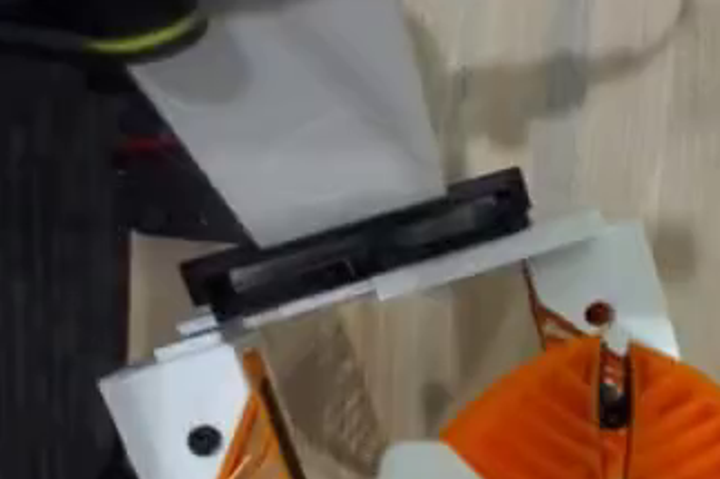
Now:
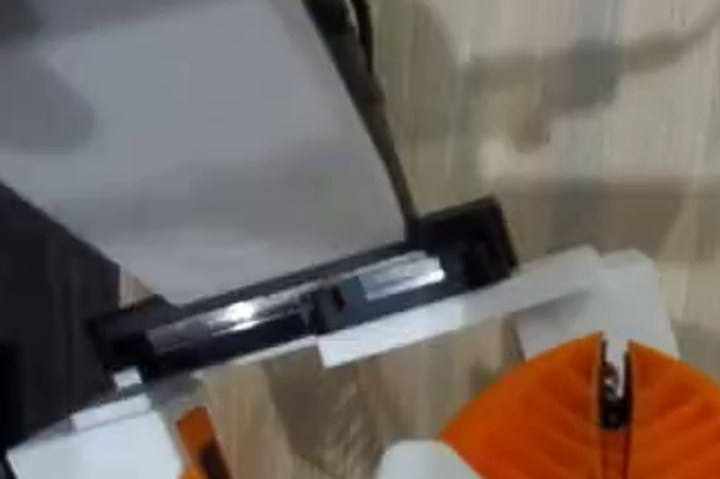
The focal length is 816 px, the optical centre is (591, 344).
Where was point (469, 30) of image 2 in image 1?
[456, 46]
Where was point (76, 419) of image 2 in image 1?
[158, 353]
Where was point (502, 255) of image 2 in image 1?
[524, 210]
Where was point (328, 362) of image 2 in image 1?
[381, 296]
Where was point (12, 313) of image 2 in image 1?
out of view
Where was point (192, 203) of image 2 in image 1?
[297, 153]
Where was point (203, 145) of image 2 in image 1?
[316, 105]
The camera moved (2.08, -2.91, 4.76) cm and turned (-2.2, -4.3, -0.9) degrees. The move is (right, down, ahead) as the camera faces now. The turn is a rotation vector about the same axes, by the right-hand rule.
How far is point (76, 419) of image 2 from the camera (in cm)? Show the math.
Match in image 1: (158, 353)
Lens distortion: small
Without the rotation = (158, 353) rotated by (2.2, 4.3, 0.9) degrees = (234, 316)
Parallax in x = 234 − 76 = 158 px
Pixels from centre = 234 − 591 = -357 px
Depth = (focal length × move right − pixels from centre × move ahead) ÷ parallax = (816 × 2.08 − (-357) × 4.76) ÷ 158 = (1697.28 − (-1699.32)) ÷ 158 = 3396.6 ÷ 158 = 21.5 cm
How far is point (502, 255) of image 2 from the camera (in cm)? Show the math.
Match in image 1: (524, 210)
Lens distortion: small
Without the rotation = (524, 210) rotated by (2.2, 4.3, 0.9) degrees = (588, 178)
Parallax in x = 588 − 502 = 86 px
Pixels from centre = 588 − 591 = -3 px
Depth = (focal length × move right − pixels from centre × move ahead) ÷ parallax = (816 × 2.08 − (-3) × 4.76) ÷ 86 = (1697.28 − (-14.28)) ÷ 86 = 1711.56 ÷ 86 = 19.9 cm
